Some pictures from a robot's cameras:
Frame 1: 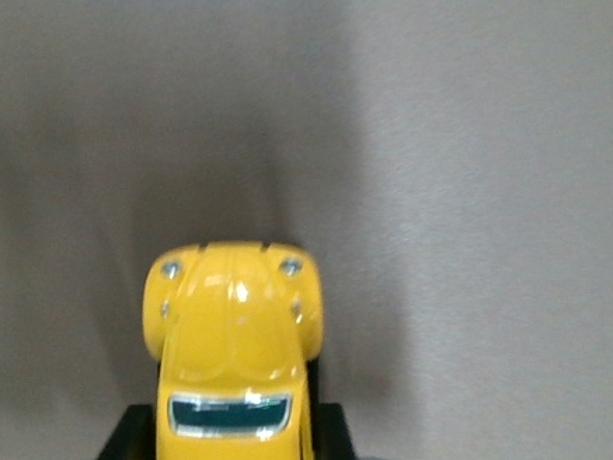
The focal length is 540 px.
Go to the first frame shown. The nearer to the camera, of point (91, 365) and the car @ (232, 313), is the car @ (232, 313).
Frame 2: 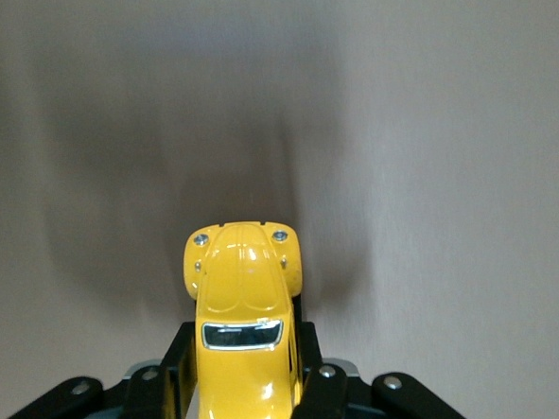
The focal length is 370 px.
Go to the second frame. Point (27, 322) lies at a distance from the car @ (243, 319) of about 10.7 centimetres.
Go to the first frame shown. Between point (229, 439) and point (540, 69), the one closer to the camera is point (229, 439).
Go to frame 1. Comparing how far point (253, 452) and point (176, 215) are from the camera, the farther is point (176, 215).
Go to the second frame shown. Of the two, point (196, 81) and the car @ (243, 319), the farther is point (196, 81).
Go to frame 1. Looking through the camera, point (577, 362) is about 15.9 centimetres away.
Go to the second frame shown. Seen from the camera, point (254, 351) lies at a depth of 12.1 centimetres.
